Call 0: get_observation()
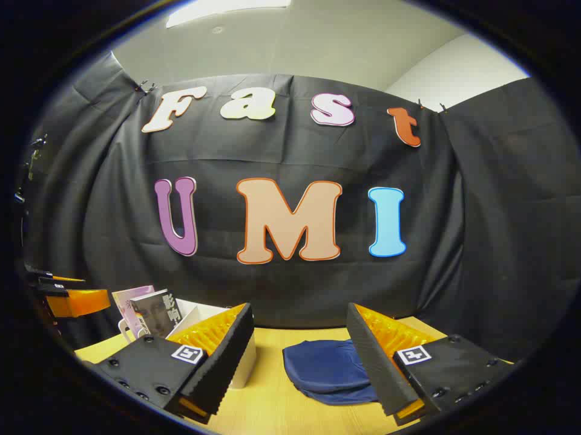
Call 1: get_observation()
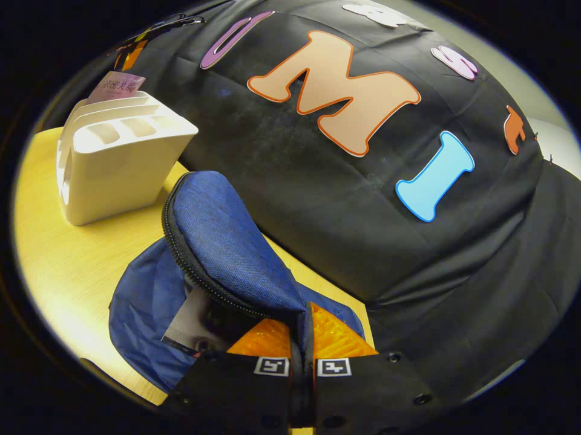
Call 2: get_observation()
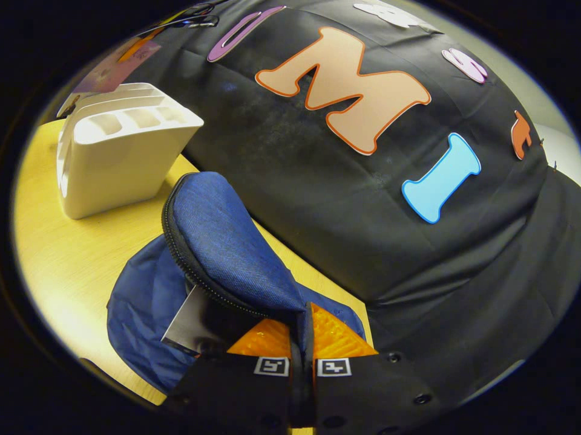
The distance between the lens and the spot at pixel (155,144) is 207 millimeters.
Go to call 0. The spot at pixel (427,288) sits 629 millimeters from the camera.
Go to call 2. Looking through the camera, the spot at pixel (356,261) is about 527 millimeters away.
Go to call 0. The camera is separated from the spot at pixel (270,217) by 590 millimeters.
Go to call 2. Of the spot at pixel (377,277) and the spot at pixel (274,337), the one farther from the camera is the spot at pixel (377,277).
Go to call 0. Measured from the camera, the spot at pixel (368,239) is 638 millimeters away.
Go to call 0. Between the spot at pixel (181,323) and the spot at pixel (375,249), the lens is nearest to the spot at pixel (181,323).
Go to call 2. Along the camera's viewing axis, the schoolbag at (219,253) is 103 millimeters out.
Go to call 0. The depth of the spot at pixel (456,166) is 727 millimeters.
